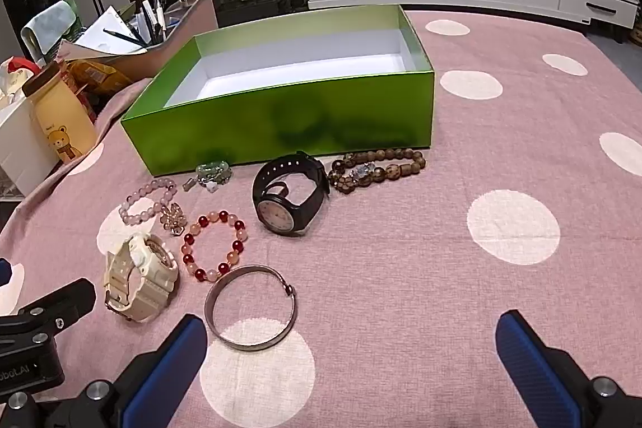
To push the black watch at (284,218) toward the cream watch at (141,253), should I put my hand on the left or right side of the black watch at (284,218), as seen from the camera?
Answer: right
Suppose the frame gets spun around a half turn. Would the black watch at (284,218) then be to the right or left of the cream watch at (141,253)?
Answer: left
